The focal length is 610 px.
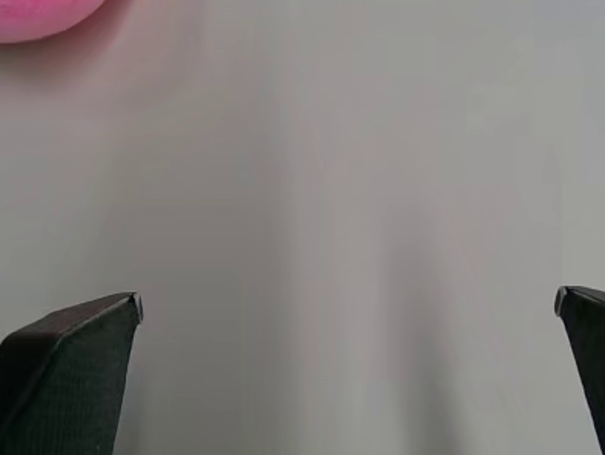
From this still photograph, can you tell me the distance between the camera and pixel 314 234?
17.8 centimetres

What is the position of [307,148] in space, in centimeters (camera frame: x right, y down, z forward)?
(0.2, -2.5, 19.3)

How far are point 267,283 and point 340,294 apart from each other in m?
0.020

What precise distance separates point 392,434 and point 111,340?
0.086 metres

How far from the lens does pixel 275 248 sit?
6.92 inches

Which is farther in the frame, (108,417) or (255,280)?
(255,280)

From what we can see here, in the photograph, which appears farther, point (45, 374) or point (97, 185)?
point (97, 185)

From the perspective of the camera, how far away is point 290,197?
0.604 feet

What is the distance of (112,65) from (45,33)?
0.028 meters

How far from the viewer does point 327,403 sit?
6.06 inches

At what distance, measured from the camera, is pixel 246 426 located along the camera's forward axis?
15.0 cm

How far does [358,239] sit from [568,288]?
0.084 m

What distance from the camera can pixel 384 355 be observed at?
0.528 ft

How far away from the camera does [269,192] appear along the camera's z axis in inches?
7.28

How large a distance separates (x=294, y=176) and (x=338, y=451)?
0.082 m

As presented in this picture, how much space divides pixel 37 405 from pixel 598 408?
76 mm

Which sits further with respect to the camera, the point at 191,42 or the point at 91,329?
the point at 191,42

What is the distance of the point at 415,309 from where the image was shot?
16.7 centimetres

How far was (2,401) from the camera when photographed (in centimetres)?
6.4

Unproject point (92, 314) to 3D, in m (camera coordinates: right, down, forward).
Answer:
(-0.030, 0.012, 0.087)

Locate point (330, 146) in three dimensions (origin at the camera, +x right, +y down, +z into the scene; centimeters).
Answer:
(0.9, -2.5, 19.4)
